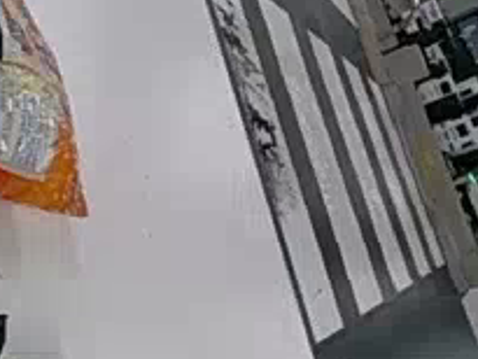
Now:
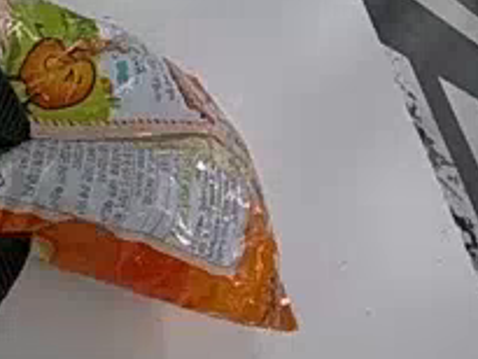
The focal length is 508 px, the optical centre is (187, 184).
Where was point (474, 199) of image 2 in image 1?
[277, 104]
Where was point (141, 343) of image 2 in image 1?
out of view
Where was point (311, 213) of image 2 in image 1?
[121, 104]
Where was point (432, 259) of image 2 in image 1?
[218, 145]
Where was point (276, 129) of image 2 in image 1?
[93, 30]
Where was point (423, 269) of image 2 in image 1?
[210, 152]
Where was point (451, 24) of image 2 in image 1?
out of view
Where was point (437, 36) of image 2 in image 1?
out of view
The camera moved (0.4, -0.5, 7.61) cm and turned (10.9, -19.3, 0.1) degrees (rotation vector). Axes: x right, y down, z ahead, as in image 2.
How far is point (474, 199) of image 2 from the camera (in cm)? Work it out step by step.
Match in image 1: (277, 104)
Lens distortion: small
With the camera's turn undone = (277, 104) rotated by (-10.9, 19.3, -0.1) degrees = (470, 198)
Parallax in x = 470 - 474 = -4 px, too small to triangulate
Estimated depth ≈ 264.5 cm
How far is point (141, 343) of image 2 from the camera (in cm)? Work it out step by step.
Match in image 1: out of view, so can't triangulate
Estimated depth ≈ 23.7 cm
